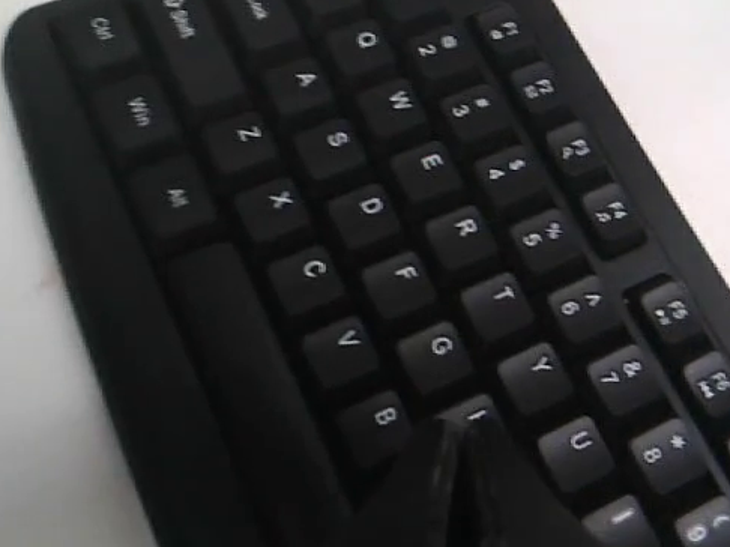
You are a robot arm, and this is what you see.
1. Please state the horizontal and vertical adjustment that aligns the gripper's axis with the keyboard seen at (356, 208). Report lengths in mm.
Move 23mm left and 33mm up.
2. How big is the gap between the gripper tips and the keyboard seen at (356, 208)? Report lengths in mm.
It's 86mm.
